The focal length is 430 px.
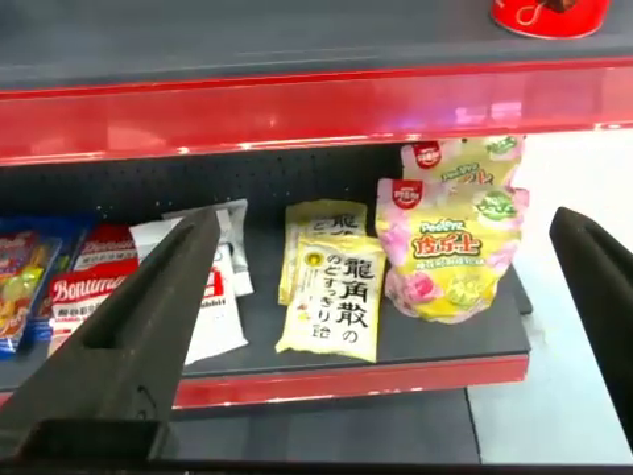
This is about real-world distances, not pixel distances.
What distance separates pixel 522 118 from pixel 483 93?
3.0 centimetres

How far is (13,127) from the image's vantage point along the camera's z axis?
9.88 inches

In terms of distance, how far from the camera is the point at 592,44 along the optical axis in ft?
0.760

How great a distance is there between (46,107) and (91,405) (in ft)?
0.742

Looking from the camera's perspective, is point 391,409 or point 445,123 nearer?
point 445,123

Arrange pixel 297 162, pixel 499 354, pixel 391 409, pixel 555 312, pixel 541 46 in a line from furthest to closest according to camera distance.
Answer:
pixel 555 312, pixel 391 409, pixel 297 162, pixel 499 354, pixel 541 46

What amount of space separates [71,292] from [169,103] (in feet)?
1.625

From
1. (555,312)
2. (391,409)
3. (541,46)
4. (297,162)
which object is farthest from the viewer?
(555,312)

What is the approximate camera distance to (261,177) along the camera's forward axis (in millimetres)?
707

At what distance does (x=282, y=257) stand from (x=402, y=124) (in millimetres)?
458

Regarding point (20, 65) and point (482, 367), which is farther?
point (482, 367)

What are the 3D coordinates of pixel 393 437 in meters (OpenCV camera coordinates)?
(0.163, 0.417, 0.891)

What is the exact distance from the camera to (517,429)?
3.262 feet

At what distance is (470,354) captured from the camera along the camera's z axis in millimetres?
565

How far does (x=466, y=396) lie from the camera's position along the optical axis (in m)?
0.925

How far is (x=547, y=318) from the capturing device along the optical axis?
1.149 meters

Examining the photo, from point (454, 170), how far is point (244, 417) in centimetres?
69.7

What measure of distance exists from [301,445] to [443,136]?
815 mm

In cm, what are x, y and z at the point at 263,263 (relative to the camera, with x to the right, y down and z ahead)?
(-8.0, 4.0, 67.8)

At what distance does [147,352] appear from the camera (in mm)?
86

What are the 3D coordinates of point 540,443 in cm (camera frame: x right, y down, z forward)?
(52.5, 48.4, 97.3)

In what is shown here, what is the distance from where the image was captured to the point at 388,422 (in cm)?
90.6

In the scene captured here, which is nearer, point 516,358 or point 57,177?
point 516,358
